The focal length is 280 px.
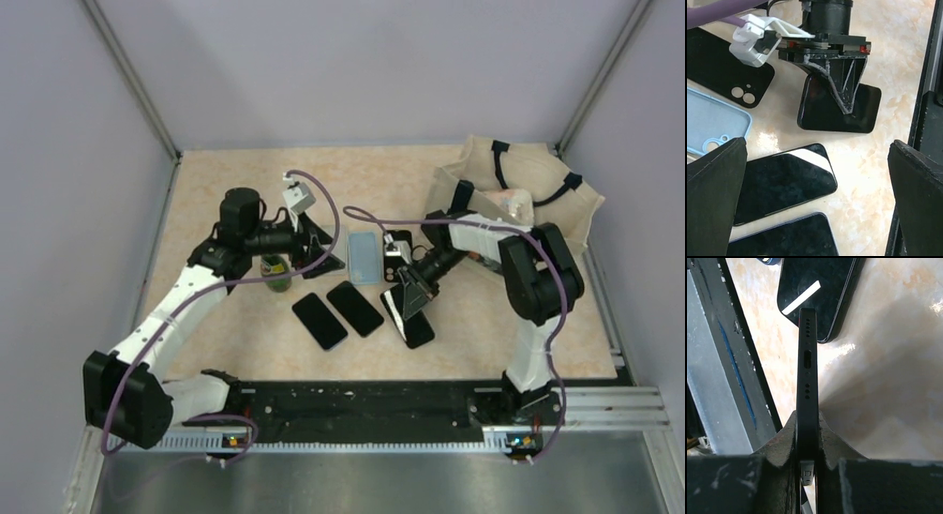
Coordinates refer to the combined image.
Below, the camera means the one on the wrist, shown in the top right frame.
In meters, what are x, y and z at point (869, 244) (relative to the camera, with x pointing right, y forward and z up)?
(0.073, 0.385, -0.154)

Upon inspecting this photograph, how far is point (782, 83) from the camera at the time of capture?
41.9 cm

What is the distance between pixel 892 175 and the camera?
0.458 feet

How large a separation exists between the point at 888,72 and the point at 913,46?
97mm

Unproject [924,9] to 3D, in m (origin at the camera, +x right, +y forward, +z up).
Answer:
(0.235, 0.589, 0.253)

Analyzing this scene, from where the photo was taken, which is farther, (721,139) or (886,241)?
(886,241)

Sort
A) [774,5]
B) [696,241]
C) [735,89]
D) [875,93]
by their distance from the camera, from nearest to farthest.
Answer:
1. [696,241]
2. [735,89]
3. [875,93]
4. [774,5]

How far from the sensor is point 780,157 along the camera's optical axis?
37.4 centimetres

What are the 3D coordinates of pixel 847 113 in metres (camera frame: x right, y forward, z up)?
(0.043, 0.383, 0.020)

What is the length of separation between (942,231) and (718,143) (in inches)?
12.44

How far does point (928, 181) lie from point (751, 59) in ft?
0.717

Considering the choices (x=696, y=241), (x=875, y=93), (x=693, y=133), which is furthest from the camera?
(x=875, y=93)

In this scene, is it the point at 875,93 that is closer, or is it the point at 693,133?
the point at 693,133

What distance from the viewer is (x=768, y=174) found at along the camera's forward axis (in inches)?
14.29

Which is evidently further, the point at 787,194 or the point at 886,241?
the point at 886,241

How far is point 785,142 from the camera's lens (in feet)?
1.283

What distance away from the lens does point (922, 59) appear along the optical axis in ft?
1.754

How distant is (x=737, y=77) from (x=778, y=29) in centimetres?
14.9

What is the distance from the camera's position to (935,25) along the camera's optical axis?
0.584 meters

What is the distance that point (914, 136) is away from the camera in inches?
18.73

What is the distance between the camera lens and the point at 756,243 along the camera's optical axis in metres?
0.332

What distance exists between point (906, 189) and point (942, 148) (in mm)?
395

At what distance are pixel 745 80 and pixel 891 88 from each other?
24.7cm
